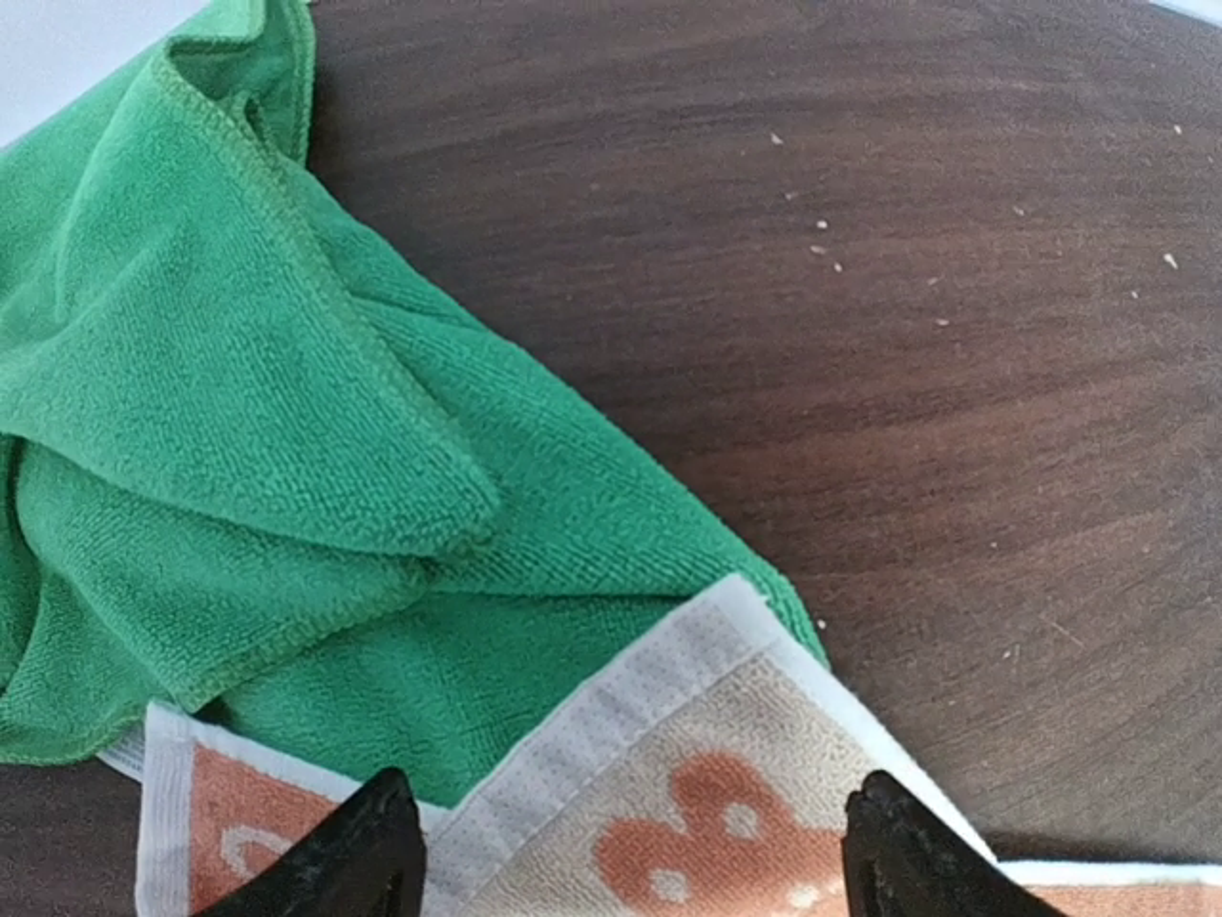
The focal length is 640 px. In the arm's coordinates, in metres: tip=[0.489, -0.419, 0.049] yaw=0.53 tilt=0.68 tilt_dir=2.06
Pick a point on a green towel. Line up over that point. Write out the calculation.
Green towel: pixel (308, 507)
Where the gripper would land: (631, 791)
Gap right in the picture ≈ -0.056 m
Gap up in the picture ≈ 0.048 m
Picture right, in the arm's axes = (cos(yaw), sin(yaw)) = (cos(0.53), sin(0.53)) = (0.863, 0.506)
Picture up, in the arm's axes = (-sin(yaw), cos(yaw)) = (-0.506, 0.863)
Move = gap right · picture right + gap up · picture up = -0.056 · (0.863, 0.506) + 0.048 · (-0.506, 0.863) = (-0.073, 0.013) m
Goal = tip + move = (0.489, -0.419) + (-0.073, 0.013) = (0.416, -0.406) m
Length of the move = √((-0.073)² + 0.013²) = 0.074 m
Lined up to begin with (within 0.02 m)? 0.074 ≥ 0.02, so no
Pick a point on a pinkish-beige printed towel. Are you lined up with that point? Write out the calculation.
Pinkish-beige printed towel: pixel (680, 791)
Where the gripper would land: (631, 791)
Gap right in the picture ≈ 0.009 m
Gap up in the picture ≈ -0.001 m
Picture right, in the arm's axes = (cos(yaw), sin(yaw)) = (cos(0.53), sin(0.53)) = (0.863, 0.506)
Picture up, in the arm's axes = (-sin(yaw), cos(yaw)) = (-0.506, 0.863)
Move = gap right · picture right + gap up · picture up = 0.009 · (0.863, 0.506) + (-0.001) · (-0.506, 0.863) = (0.008, 0.004) m
Goal = tip + move = (0.489, -0.419) + (0.008, 0.004) = (0.497, -0.415) m
Length of the move = √(0.008² + 0.004²) = 0.009 m
Lined up (within 0.02 m)? 0.009 < 0.02, so yes
